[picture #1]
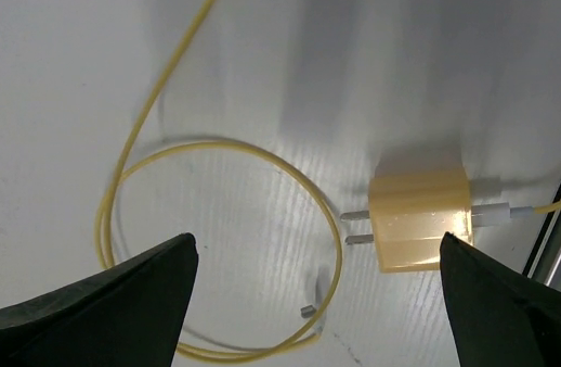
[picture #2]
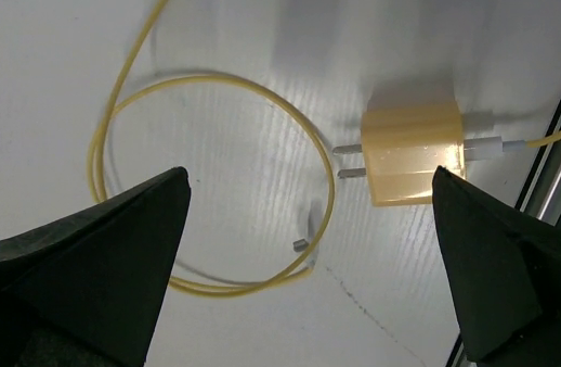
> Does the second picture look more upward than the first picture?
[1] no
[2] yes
1
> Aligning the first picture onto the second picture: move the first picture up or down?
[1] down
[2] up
2
